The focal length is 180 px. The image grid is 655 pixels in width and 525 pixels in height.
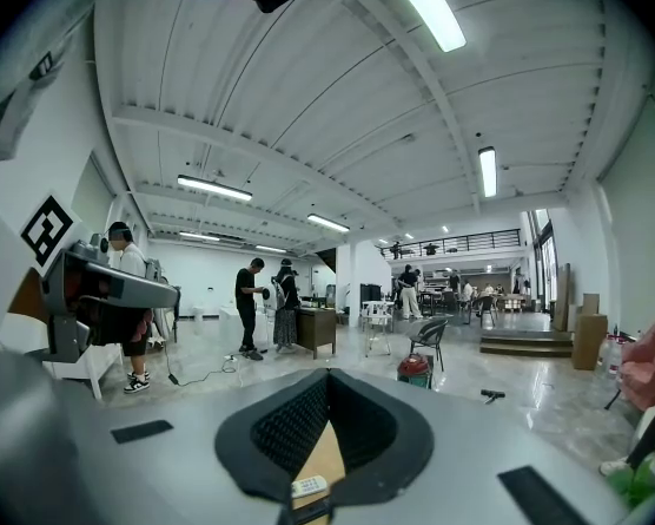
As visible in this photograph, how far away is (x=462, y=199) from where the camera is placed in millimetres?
2976

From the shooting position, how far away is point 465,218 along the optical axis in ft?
10.50

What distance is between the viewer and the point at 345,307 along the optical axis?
17.988 feet

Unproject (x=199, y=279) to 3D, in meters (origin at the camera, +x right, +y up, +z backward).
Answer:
(-4.149, -0.462, -5.038)

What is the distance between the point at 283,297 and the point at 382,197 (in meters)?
2.61

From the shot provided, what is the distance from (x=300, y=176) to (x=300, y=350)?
110.30 inches

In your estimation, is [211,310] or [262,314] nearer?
[262,314]

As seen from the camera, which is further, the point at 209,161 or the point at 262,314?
the point at 262,314

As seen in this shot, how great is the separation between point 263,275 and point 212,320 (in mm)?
2269

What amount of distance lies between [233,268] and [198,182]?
13.071ft

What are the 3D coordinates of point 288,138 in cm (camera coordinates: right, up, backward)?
(-48.1, 153.5, -196.6)

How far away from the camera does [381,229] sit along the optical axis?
469.4 centimetres

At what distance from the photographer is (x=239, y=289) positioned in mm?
2603

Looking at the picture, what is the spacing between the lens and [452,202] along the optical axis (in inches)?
123.93

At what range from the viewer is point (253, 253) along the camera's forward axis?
602.6 centimetres

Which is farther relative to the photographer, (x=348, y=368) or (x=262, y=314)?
(x=262, y=314)

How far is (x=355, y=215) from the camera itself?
13.714 ft

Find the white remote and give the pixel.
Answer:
(310, 486)
